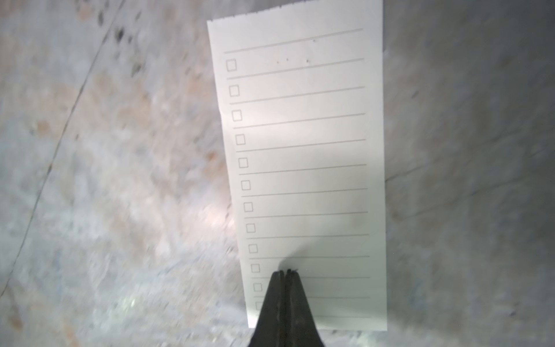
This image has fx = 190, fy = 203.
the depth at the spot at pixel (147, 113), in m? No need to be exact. 0.09 m
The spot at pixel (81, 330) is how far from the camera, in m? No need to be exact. 0.12 m
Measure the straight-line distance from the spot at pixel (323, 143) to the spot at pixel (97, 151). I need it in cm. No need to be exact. 11 cm
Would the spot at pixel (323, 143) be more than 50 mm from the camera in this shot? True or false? true
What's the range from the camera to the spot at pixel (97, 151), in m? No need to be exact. 0.10 m
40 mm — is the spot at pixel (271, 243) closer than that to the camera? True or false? false
